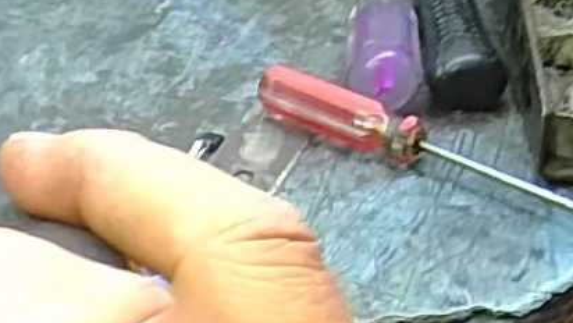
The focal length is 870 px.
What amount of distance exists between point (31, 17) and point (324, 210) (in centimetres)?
17.5

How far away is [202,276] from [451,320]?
0.089m

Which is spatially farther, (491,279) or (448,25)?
(448,25)

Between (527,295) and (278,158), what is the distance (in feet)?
0.279

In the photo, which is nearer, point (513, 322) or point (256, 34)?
point (513, 322)

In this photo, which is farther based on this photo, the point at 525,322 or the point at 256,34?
the point at 256,34

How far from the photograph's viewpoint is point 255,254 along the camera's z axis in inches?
4.99

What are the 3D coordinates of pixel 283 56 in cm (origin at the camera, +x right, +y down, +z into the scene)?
(-0.1, -3.8, 31.4)

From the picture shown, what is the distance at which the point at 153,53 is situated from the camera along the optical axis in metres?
0.319

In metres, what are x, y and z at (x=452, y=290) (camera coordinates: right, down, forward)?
(0.039, 0.030, 0.205)

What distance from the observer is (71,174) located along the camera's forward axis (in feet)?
0.471

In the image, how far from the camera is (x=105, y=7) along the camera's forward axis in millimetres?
355

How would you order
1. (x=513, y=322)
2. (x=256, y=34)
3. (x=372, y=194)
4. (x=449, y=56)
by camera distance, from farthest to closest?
(x=256, y=34)
(x=449, y=56)
(x=372, y=194)
(x=513, y=322)

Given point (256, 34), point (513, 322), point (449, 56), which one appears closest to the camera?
point (513, 322)

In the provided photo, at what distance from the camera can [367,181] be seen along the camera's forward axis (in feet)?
0.803

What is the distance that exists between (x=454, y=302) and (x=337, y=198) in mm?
50

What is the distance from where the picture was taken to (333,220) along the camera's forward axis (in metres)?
0.231

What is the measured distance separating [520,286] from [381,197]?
4.8cm

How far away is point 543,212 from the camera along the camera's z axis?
229 millimetres

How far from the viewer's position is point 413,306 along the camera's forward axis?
0.202m

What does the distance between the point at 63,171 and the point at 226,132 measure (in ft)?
0.420

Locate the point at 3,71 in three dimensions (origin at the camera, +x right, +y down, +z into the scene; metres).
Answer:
(-0.100, -0.032, 0.310)

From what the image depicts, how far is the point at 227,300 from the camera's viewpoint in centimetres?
12.5
